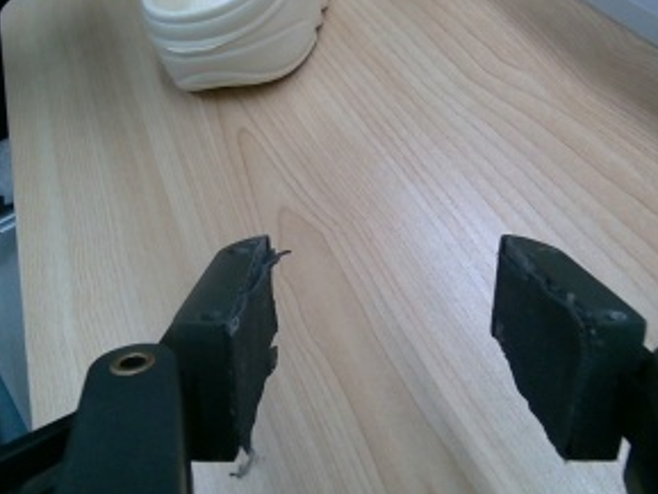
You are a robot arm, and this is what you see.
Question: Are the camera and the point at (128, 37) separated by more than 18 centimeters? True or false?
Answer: true

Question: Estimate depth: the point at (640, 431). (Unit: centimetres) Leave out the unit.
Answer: 6.7

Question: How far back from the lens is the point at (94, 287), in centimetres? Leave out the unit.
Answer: 22.5

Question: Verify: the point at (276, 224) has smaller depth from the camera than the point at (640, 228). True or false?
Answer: false

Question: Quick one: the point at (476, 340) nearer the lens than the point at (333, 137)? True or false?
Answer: true

